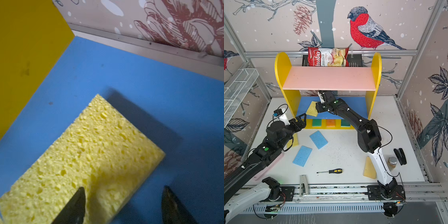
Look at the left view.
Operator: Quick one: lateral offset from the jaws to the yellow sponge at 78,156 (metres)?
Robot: 0.04 m to the left.
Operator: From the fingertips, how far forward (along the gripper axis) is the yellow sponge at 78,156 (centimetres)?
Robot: 2 cm.
